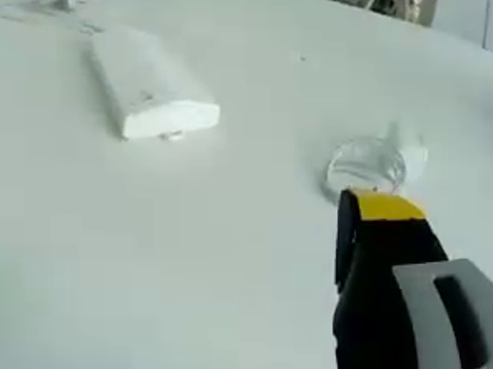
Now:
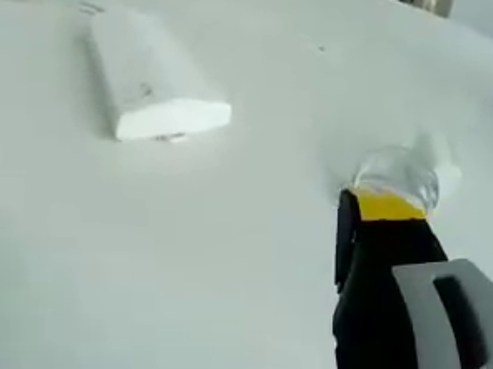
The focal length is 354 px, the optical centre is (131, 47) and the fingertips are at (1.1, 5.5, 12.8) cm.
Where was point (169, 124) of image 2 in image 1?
[168, 124]
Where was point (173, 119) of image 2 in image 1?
[171, 119]
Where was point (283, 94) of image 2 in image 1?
[267, 98]
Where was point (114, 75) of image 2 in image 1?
[117, 85]
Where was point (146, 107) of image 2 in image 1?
[147, 109]
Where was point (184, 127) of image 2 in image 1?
[182, 126]
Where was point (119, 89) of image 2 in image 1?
[122, 95]
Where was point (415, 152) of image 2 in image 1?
[388, 141]
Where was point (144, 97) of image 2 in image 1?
[145, 101]
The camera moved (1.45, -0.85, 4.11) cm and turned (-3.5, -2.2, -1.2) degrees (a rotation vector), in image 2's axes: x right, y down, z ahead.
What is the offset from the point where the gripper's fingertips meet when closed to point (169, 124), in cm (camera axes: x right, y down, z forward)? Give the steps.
In image 1: (168, 124)
Lens distortion: small
With the camera's turn undone = (168, 124) rotated by (3.5, 2.2, 1.2) degrees = (180, 103)
Disparity in y = 103 - 124 = -21 px
Pixels from centre = 103 - 47 = 56 px
Depth = (focal length * move down - pixels from centre * move ahead) / disparity = (354 * (-0.85) - 56 * 4.11) / (-21) = (-300.9 - 230.16) / (-21) = -531.06 / (-21) = 25.3 cm
Right of the camera = (x - centre x) * depth / focal length = (169 - 131) * 25.3 / 354 = 2.7 cm
Down from the camera = (y - centre y) * depth / focal length = (124 - 47) * 25.3 / 354 = 5.5 cm
Offset = (right, down, depth) - fingertips = (2.7, 5.5, 25.3) - (1.1, 5.5, 12.8) = (1.6, 0.0, 12.5) cm
Between the fingers? no
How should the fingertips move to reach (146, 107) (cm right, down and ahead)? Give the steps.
In image 1: (147, 109)
Lens distortion: small
With the camera's turn undone = (147, 109) rotated by (3.5, 2.2, 1.2) degrees = (159, 88)
Disparity in y = 88 - 107 = -19 px
Pixels from centre = 88 - 47 = 41 px
Depth = (focal length * move down - pixels from centre * move ahead) / disparity = (354 * (-0.85) - 41 * 4.11) / (-19) = (-300.9 - 168.51) / (-19) = -469.41 / (-19) = 24.7 cm
Right of the camera = (x - centre x) * depth / focal length = (146 - 131) * 24.7 / 354 = 1.0 cm
Down from the camera = (y - centre y) * depth / focal length = (107 - 47) * 24.7 / 354 = 4.2 cm
Offset = (right, down, depth) - fingertips = (1.0, 4.2, 24.7) - (1.1, 5.5, 12.8) = (-0.1, -1.3, 11.9) cm
Between the fingers? no
